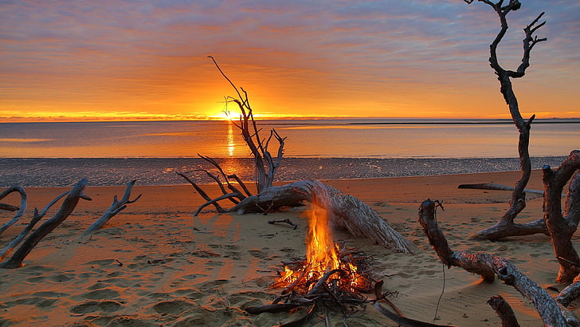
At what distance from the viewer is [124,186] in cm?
1370

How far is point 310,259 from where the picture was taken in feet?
14.0

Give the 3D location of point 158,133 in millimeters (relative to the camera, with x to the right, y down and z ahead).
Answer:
(-21406, -4880, 66625)

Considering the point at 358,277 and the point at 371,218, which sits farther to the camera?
the point at 371,218

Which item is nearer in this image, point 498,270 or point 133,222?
point 498,270

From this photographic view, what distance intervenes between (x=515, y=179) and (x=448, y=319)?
42.0ft

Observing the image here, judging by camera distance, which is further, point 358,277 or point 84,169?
point 84,169

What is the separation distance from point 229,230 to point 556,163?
18742mm

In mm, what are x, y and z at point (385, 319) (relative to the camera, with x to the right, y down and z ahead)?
(786, 1286, 3367)

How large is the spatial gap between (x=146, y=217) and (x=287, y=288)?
522 centimetres

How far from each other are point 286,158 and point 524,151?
713 inches

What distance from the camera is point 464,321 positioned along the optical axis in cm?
331

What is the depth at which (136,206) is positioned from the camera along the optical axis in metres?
9.90

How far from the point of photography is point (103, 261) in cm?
500

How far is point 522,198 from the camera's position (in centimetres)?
545

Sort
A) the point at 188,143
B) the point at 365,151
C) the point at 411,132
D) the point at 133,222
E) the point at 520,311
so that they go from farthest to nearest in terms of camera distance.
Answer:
1. the point at 411,132
2. the point at 188,143
3. the point at 365,151
4. the point at 133,222
5. the point at 520,311

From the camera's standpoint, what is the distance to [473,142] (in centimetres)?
3731

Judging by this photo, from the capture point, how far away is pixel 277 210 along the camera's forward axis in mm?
8438

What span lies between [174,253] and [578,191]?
183 inches

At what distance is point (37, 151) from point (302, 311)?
31292 millimetres

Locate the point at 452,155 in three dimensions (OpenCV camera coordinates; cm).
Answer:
(967, -45, 2422)

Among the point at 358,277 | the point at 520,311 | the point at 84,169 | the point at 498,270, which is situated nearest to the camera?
the point at 498,270

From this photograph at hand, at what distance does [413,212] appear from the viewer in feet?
27.7
